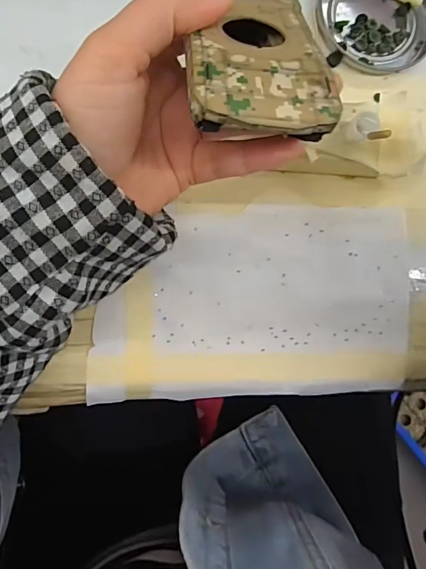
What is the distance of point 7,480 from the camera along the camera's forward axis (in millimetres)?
307

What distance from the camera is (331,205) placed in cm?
27.8

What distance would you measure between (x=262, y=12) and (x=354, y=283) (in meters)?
0.166

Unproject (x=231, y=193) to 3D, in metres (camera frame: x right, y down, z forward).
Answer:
(0.011, -0.055, 0.266)

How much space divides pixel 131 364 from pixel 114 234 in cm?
11.7

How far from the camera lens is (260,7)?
17.6 centimetres

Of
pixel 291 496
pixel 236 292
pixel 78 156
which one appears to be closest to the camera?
pixel 78 156

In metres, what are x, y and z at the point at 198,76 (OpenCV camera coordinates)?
(-0.004, -0.068, 0.139)

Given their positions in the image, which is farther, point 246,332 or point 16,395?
point 246,332

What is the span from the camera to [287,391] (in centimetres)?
27.3

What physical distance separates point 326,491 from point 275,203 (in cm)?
30.2

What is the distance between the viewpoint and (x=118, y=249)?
16.2 centimetres

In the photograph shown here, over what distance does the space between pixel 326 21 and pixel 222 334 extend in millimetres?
209

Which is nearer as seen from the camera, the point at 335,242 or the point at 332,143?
the point at 332,143

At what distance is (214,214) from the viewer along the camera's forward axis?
0.265 meters

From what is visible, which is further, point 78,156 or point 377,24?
point 377,24

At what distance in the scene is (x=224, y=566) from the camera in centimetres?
26.8

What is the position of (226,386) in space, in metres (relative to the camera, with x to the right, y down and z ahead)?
(0.006, 0.056, 0.266)

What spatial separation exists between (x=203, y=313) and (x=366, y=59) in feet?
0.635

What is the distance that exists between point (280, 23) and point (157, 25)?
0.186ft

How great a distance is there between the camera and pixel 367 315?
0.932 ft

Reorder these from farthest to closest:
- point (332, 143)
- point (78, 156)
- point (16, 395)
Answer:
point (332, 143)
point (16, 395)
point (78, 156)

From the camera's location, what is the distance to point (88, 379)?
250 mm
